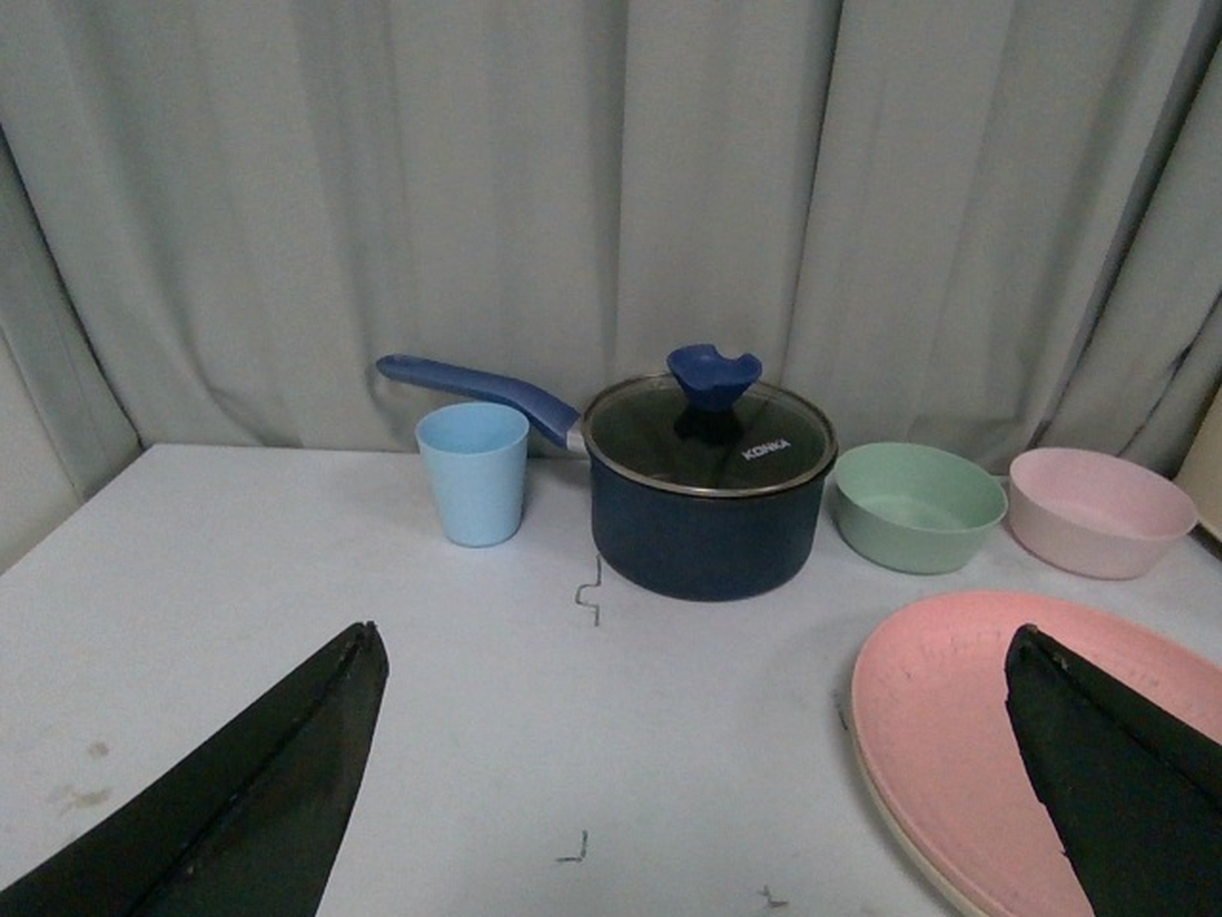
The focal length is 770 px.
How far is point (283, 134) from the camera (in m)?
0.487
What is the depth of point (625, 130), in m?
0.476
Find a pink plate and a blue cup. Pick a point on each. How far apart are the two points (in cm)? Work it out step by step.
Pink plate: at (957, 841), depth ≈ 34.5 cm
Blue cup: at (464, 497), depth ≈ 51.9 cm
Difference in the image plane ≈ 29.8 cm
Depth difference = 51.9 - 34.5 = 17.4 cm
Straight-line distance = sqrt(difference in the image plane^2 + depth difference^2) = sqrt(29.8^2 + 17.4^2) = 34.5 cm
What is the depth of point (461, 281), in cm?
54.6
